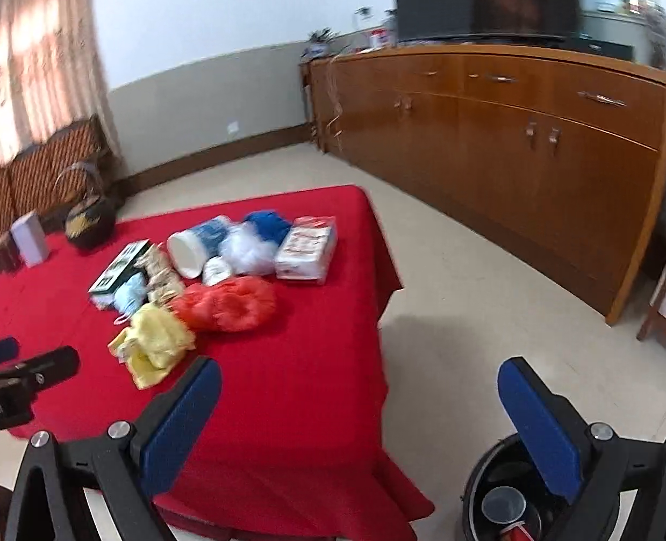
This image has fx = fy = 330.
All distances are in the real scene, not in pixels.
| direct distance the point at (585, 338)–the point at (514, 274) | 36.1 centimetres. |
| the point at (514, 274) z distance from camera | 103.9 centimetres. |
| camera range to the point at (585, 338) | 74.9 centimetres. |
| farther object (the point at (573, 76) | the point at (161, 293)) | The point at (573, 76). |
| the point at (279, 138) behind the point at (392, 288) (depth) | 206.9 centimetres. |
| Distance (the point at (161, 293), the point at (279, 138)) | 278.1 centimetres. |
| depth of the point at (500, 29) | 98.0 centimetres. |
| real distance the point at (573, 76) to the point at (392, 288) | 79.2 centimetres. |
